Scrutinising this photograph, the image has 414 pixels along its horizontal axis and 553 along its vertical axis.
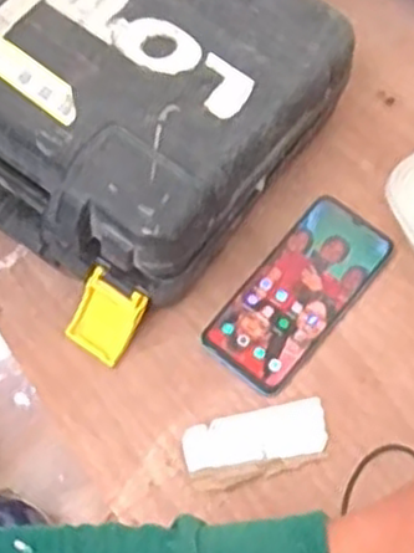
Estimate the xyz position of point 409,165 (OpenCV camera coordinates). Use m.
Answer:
(0.150, -0.081, 0.662)

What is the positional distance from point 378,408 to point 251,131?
23.0 cm

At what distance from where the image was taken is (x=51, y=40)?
63.8cm

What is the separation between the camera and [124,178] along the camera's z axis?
59.2 cm

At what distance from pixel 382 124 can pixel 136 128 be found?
0.247 meters

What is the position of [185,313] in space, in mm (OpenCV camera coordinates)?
(-17, 30, 693)

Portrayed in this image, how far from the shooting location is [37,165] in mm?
621

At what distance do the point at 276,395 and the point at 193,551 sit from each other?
0.337m

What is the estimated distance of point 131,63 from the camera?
2.062 ft

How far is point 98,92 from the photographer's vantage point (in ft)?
2.028

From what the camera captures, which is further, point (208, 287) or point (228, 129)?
point (208, 287)

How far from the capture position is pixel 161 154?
60.2 cm

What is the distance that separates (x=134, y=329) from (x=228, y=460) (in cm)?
12.2

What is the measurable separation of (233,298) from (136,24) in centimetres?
21.7

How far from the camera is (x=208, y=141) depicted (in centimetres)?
61.2

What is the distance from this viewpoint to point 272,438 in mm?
662

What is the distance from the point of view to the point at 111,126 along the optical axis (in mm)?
606

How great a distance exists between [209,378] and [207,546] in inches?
13.13

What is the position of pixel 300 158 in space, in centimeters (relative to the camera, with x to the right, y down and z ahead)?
(7.6, -9.6, 73.3)

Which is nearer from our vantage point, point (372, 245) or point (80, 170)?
point (80, 170)
